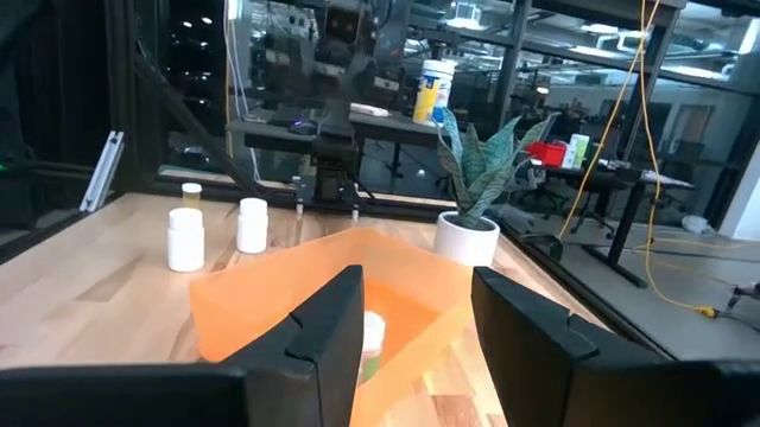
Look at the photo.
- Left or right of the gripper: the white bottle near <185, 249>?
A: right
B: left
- B
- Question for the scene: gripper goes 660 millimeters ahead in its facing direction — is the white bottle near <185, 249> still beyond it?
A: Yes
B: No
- B
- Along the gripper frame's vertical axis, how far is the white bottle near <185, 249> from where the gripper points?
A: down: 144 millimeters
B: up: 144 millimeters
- A
